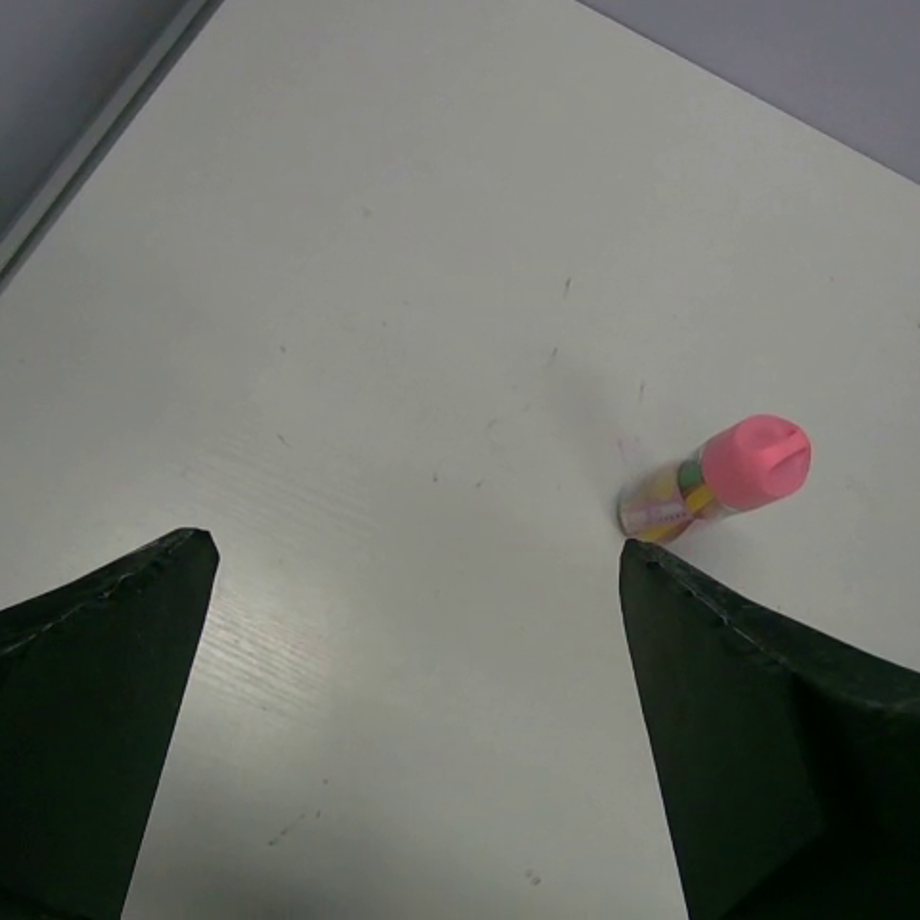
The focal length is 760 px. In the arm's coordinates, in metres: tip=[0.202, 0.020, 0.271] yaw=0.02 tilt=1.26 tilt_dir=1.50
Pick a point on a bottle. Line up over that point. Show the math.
Bottle: pixel (756, 460)
Going straight down, the gripper lands at: (298, 673)
Error right in the picture: about 0.189 m
Error up in the picture: about 0.089 m
Picture right, in the arm's axes = (cos(yaw), sin(yaw)) = (cos(0.02), sin(0.02)) = (1.000, 0.020)
Picture up, in the arm's axes = (-sin(yaw), cos(yaw)) = (-0.020, 1.000)
Move = error right * picture right + error up * picture up = 0.189 * (1.000, 0.020) + 0.089 * (-0.020, 1.000) = (0.187, 0.093) m
Target = tip + move = (0.202, 0.020) + (0.187, 0.093) = (0.389, 0.113) m
Distance to move = sqrt(0.187^2 + 0.093^2) = 0.209 m
Lined up before the move (within 0.02 m)? 0.209 >= 0.02, so no
